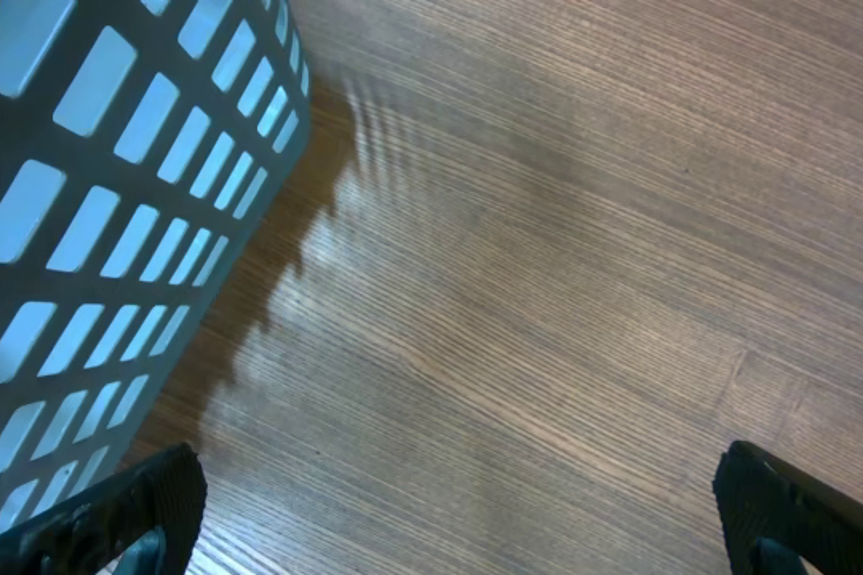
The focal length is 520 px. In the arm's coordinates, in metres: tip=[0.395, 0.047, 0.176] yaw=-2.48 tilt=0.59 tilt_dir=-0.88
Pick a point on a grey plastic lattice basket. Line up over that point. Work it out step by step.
Grey plastic lattice basket: pixel (130, 101)
Spot straight below the gripper: (466, 396)
Offset right in the image ≈ -0.091 m
Offset up in the image ≈ 0.088 m
Image right, in the arm's axes = (cos(yaw), sin(yaw)) = (cos(-2.48), sin(-2.48)) = (-0.789, -0.614)
Image up, in the arm's axes = (-sin(yaw), cos(yaw)) = (0.614, -0.789)
Move = offset right * image right + offset up * image up = -0.091 * (-0.789, -0.614) + 0.088 * (0.614, -0.789) = (0.126, -0.014) m
Target = tip + move = (0.395, 0.047) + (0.126, -0.014) = (0.521, 0.033) m
Distance to move = sqrt(0.126^2 + (-0.014)^2) = 0.127 m
Lined up before the move (within 0.02 m)? 0.127 >= 0.02, so no
